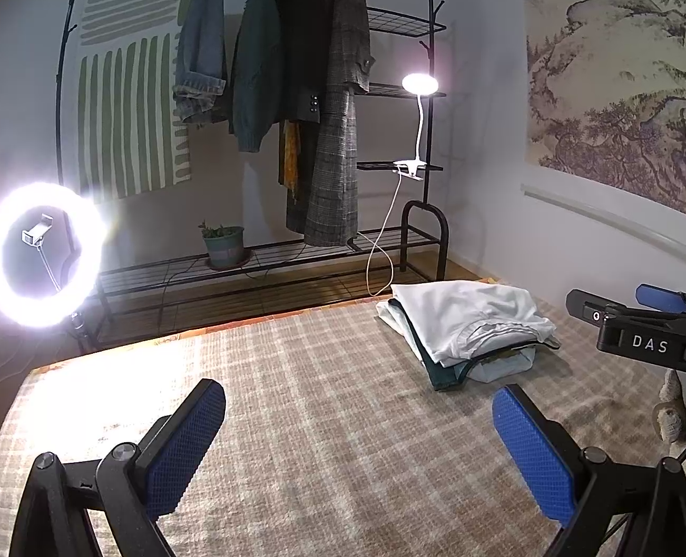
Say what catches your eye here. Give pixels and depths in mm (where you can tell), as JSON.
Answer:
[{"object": "clip lamp", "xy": [421, 85], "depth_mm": 836}, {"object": "ring light", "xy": [41, 254]}, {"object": "plant pot", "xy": [223, 243], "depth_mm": 1041}, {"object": "checked mat", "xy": [302, 434], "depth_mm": 355}]

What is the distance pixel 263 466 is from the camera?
0.307 m

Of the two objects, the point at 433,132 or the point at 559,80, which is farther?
the point at 433,132

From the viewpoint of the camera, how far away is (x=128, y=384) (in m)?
0.420

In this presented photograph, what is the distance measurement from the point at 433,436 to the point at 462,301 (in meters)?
0.263

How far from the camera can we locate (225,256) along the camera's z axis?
3.468 ft

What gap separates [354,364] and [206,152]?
1.218 m

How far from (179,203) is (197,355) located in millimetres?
1054

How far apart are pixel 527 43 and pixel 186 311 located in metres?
1.799

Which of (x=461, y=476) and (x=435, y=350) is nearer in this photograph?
(x=461, y=476)

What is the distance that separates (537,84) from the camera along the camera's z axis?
95.2 centimetres

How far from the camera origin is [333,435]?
0.354 meters

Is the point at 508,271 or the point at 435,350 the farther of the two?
the point at 508,271

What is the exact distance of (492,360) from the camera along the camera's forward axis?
44.2 centimetres

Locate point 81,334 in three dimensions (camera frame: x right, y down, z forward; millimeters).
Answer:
(-537, 105, 497)

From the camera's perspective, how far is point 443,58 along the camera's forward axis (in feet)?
4.615

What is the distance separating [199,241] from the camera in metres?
1.407

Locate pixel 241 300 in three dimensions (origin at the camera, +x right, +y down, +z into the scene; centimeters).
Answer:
(-42.4, 8.8, 130.4)
